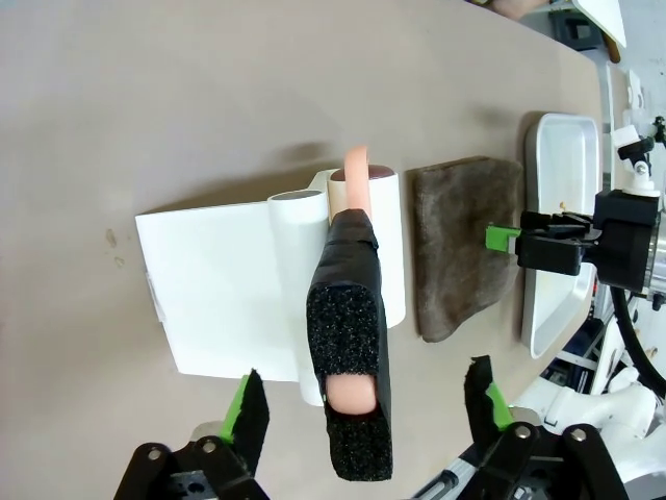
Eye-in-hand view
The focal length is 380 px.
Q: Quick one: depth of the spot at (227, 475), in metres? Digits only.
A: 0.077
Q: What's the camera's distance to the spot at (376, 16), in metres? Digits only.
A: 0.261
Q: I want to know how far the spot at (83, 459) is from the camera. Use metres. Digits only.
A: 0.189
